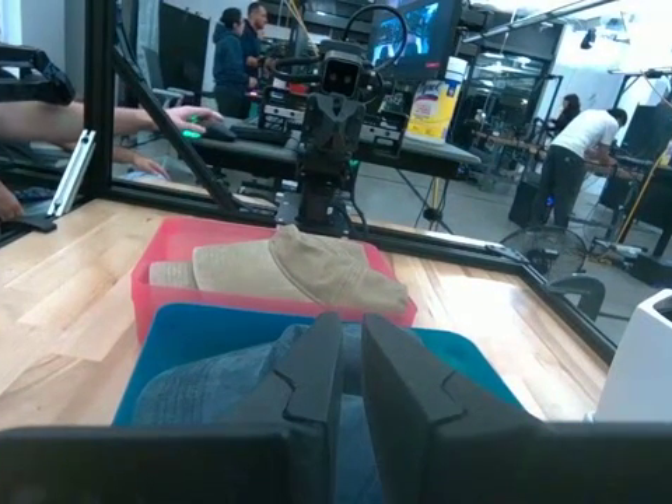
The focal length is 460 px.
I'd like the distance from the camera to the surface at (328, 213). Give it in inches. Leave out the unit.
29.9
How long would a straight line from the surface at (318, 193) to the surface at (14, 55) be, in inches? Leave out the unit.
23.9
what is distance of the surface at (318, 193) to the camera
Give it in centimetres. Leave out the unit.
74.0
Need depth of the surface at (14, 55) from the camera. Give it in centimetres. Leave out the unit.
77.7
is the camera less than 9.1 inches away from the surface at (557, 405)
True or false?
false
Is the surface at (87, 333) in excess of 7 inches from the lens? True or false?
true
